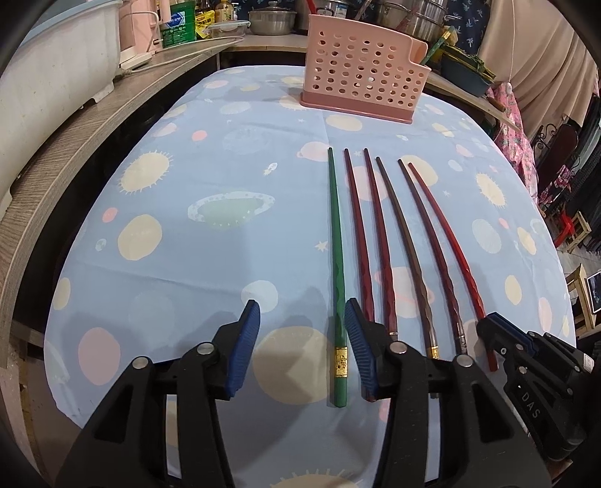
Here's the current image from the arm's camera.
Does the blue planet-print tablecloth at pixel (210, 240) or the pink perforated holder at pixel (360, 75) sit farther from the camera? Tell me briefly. The pink perforated holder is the more distant one.
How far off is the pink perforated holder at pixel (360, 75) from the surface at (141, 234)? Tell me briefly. approx 0.331 meters
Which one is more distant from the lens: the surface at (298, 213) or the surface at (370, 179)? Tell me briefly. My answer is the surface at (370, 179).
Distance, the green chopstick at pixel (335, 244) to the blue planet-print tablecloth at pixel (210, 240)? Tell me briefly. I'd say 0.097 meters.
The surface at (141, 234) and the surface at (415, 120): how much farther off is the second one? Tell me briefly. Roughly 0.160 meters.
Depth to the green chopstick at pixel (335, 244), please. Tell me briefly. Somewhere near 0.177 meters.
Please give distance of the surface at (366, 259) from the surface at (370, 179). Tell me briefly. The distance is about 0.094 meters.
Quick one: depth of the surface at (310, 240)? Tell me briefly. The surface at (310, 240) sits about 0.178 meters away.
